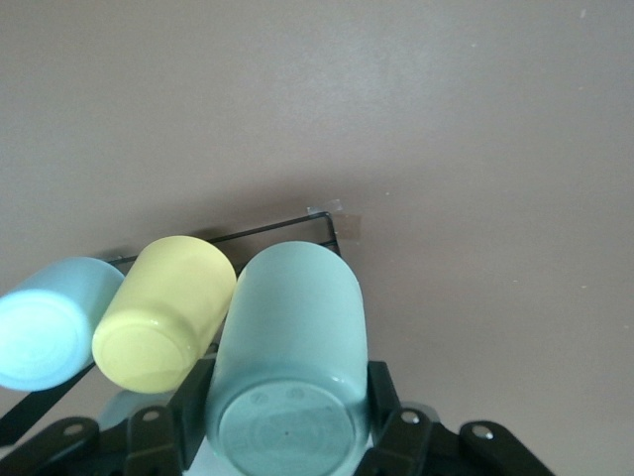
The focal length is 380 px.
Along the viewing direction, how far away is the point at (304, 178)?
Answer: It's roughly 13.4 inches from the lens.
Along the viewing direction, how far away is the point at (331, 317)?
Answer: It's roughly 6.0 inches from the lens.
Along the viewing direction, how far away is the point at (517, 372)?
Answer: It's roughly 15.5 inches from the lens.
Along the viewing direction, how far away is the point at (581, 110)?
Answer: It's roughly 12.8 inches from the lens.
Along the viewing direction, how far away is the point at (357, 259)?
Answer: It's roughly 14.2 inches from the lens.
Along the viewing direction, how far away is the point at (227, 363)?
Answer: It's roughly 5.3 inches from the lens.
